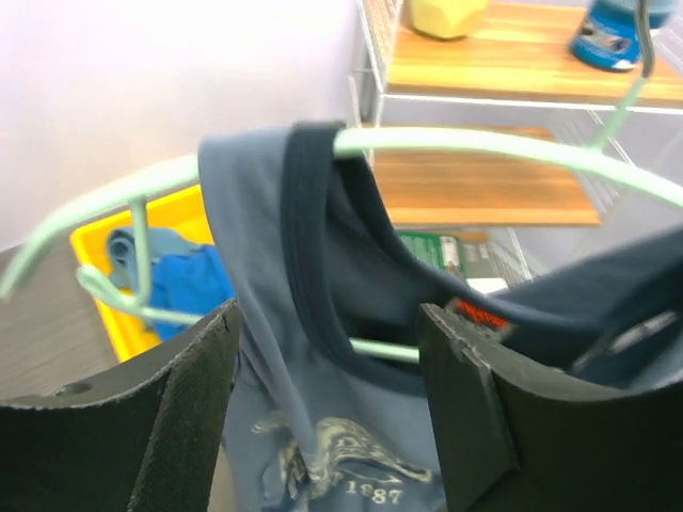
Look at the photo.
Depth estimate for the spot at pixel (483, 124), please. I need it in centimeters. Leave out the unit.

61.8

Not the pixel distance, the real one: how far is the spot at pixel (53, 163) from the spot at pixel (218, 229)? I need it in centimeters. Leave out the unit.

66.5

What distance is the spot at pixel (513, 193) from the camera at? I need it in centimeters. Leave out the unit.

51.6

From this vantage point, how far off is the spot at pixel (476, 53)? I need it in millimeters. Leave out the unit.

385

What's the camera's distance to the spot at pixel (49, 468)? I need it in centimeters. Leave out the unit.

5.3

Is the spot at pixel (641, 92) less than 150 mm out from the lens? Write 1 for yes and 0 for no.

0

